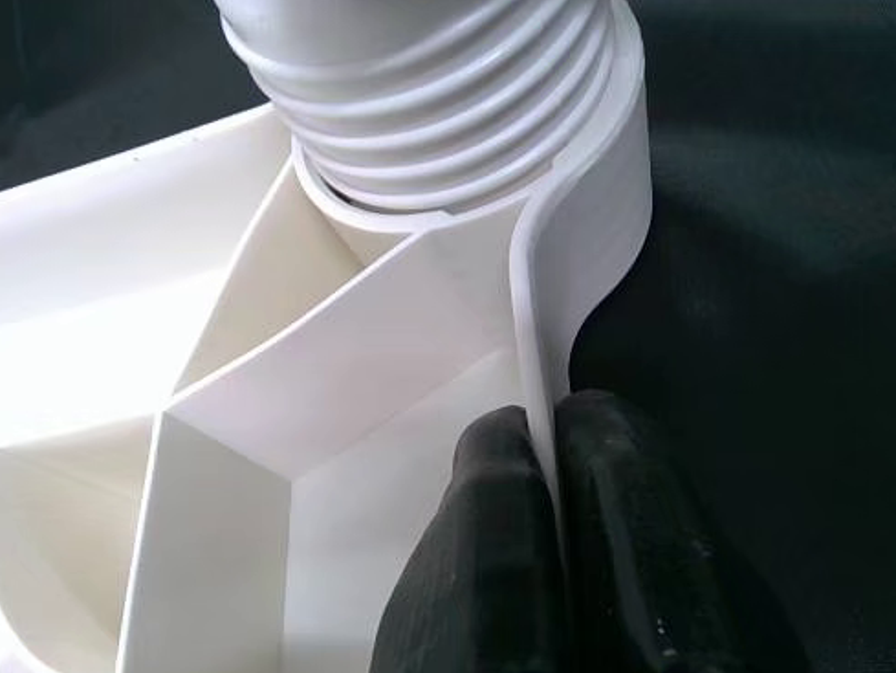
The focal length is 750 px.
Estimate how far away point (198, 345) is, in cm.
13.9
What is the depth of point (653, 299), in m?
0.136
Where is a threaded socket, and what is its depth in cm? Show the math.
Pixel: (444, 107)
Endpoints: (253, 77), (607, 77)
Apparent span = 607 - 253 = 354 px
Real span ≈ 4.7 cm
Depth = focal length × real span / apparent span = 750 × 4.7 / 354 = 10.0 cm
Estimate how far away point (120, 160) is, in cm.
16.2
